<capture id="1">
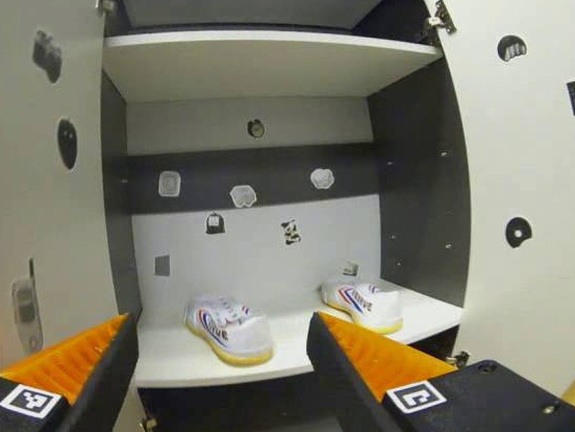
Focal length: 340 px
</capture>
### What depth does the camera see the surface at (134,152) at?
51.8 cm

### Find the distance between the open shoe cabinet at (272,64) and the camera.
41.4 cm

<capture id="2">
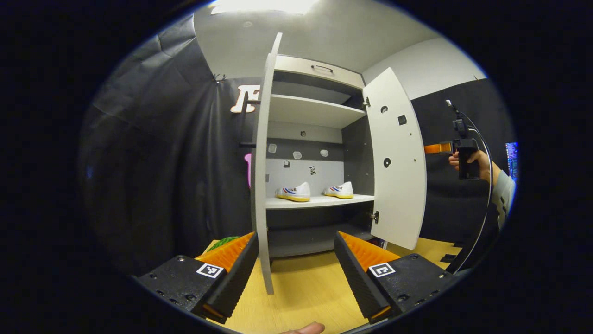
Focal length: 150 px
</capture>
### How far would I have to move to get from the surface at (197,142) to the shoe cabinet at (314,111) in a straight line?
71.4 cm

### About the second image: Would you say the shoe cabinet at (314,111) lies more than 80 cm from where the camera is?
No

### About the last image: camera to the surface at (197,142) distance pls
75.0 cm

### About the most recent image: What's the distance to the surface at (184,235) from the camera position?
54.8 cm

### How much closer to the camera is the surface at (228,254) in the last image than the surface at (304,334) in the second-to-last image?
36.7 cm

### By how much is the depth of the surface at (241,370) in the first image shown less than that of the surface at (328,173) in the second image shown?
43.8 cm

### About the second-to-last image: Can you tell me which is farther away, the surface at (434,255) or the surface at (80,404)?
The surface at (434,255)

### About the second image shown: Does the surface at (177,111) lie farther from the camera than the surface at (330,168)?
No

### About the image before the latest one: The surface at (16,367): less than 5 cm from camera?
No

